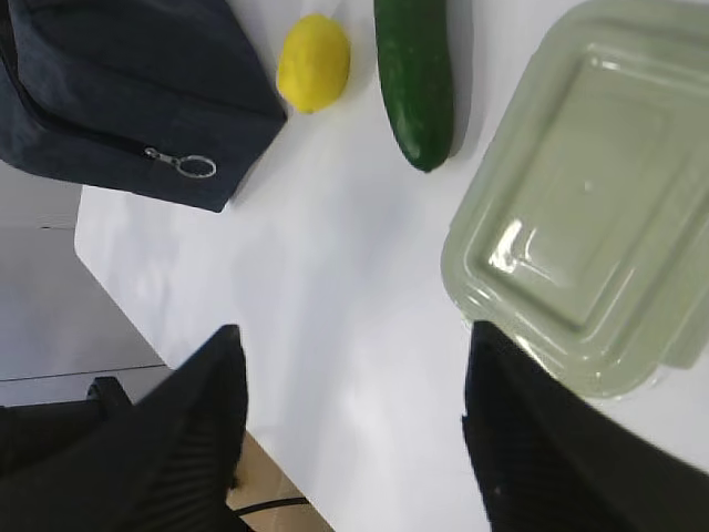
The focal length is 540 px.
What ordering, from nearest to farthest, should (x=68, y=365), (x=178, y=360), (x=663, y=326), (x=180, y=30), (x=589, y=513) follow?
(x=589, y=513) < (x=663, y=326) < (x=180, y=30) < (x=178, y=360) < (x=68, y=365)

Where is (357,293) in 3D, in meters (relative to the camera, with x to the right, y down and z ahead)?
(0.000, 0.032, 0.367)

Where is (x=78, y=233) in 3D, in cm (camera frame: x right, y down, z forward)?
(-42.3, -1.9, 83.0)

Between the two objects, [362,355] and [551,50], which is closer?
[551,50]

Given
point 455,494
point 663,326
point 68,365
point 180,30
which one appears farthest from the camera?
point 68,365

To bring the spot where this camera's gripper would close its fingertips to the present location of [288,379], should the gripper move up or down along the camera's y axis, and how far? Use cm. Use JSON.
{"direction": "down", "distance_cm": 7.8}

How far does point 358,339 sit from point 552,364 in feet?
0.58

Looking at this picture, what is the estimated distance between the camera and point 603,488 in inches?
2.47

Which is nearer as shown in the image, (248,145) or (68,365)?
(248,145)

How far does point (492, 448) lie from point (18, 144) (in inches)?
15.25

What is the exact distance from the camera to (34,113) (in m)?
0.36

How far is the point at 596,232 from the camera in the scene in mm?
196

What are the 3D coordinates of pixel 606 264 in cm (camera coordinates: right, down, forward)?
(8.7, 0.7, 19.2)

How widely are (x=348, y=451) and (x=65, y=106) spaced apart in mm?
296

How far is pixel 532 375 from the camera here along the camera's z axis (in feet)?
0.30

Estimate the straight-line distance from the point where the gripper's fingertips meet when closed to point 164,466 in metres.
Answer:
0.06

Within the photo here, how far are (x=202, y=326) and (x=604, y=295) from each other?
1.354ft

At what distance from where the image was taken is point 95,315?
1561 mm

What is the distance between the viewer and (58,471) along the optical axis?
67mm

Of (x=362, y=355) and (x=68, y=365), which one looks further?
(x=68, y=365)

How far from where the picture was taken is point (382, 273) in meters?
0.35

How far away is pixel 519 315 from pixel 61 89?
31.9 centimetres

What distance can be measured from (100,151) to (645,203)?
0.35 metres

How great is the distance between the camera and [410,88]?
11.52 inches

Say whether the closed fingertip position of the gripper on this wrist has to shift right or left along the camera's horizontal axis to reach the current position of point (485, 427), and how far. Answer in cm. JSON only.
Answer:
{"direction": "right", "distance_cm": 2.5}

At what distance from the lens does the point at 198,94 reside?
0.40 meters

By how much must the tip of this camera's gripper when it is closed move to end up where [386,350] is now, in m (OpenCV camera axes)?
(0.020, 0.041, 0.223)
